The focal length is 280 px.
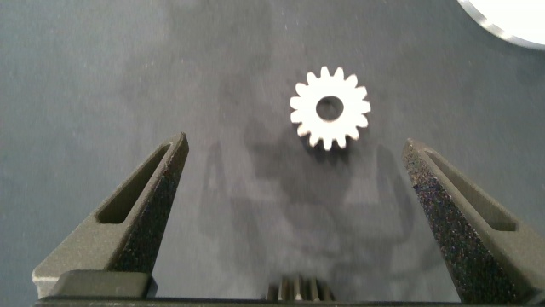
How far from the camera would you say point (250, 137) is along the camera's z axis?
0.17 metres

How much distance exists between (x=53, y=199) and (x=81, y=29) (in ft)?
0.37

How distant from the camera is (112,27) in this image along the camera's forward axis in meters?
0.18

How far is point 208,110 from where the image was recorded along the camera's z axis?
175mm

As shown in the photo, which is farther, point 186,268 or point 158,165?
point 186,268

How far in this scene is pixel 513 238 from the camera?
0.07m

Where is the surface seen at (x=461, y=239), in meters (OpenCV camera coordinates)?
(0.057, 0.026, 0.083)

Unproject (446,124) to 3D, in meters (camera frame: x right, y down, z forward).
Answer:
(0.107, -0.017, 0.168)

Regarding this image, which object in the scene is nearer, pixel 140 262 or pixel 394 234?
pixel 140 262

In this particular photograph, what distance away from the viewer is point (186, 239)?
0.591 feet

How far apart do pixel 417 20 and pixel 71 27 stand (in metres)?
0.22

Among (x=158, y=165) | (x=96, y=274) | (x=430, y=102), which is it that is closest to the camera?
(x=96, y=274)

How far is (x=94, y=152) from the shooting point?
0.18 metres

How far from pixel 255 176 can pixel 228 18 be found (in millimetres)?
100

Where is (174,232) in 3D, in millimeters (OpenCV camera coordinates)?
(-64, 52, 180)

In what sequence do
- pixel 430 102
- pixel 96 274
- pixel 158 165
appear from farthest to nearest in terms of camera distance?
pixel 430 102, pixel 158 165, pixel 96 274

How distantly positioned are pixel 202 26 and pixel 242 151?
8.2 centimetres

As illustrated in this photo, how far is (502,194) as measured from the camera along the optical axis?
168 millimetres

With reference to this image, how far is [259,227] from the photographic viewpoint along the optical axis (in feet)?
0.58

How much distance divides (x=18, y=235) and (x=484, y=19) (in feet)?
1.08

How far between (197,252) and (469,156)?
7.17 inches

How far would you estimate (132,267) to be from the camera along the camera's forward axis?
74 mm

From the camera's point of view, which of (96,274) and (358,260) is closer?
(96,274)
